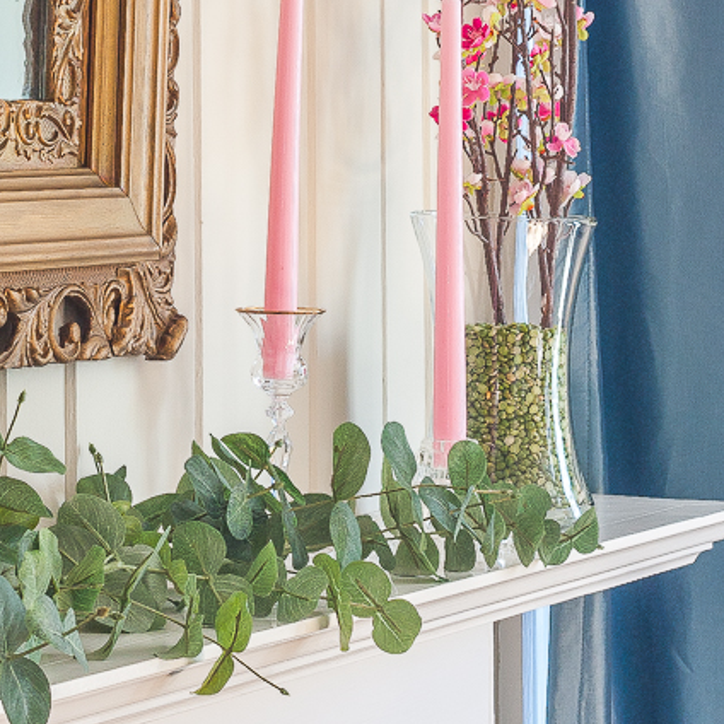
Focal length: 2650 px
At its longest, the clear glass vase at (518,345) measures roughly seventeen centimetres.
